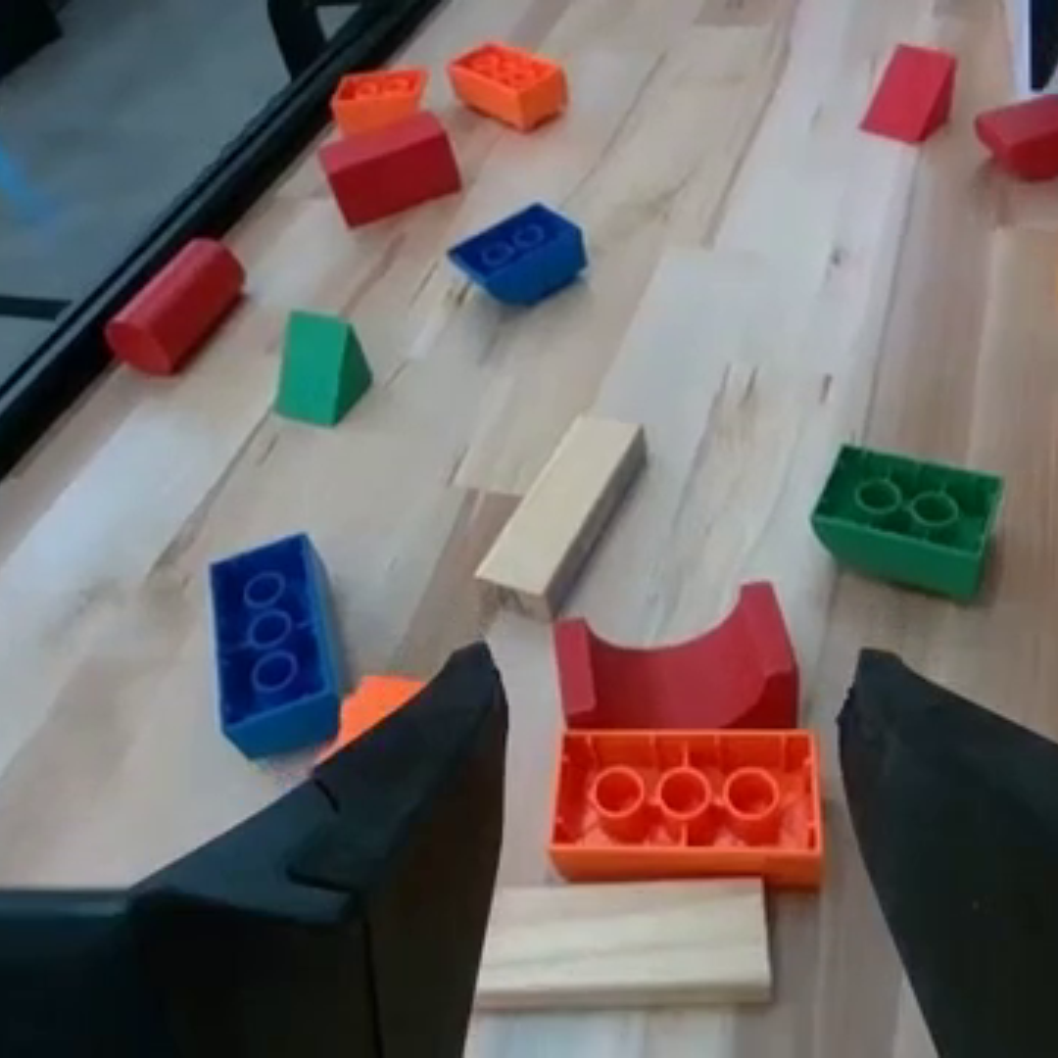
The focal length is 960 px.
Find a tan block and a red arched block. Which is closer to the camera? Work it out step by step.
Tan block: at (618, 941), depth ≈ 21.5 cm
Red arched block: at (677, 662), depth ≈ 26.7 cm
Comparison: 21.5 < 26.7
Closer: tan block
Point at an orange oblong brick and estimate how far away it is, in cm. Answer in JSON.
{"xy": [689, 809], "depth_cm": 23.5}
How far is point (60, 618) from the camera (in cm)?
32.5
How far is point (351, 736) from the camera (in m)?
0.243
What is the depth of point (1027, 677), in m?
0.256
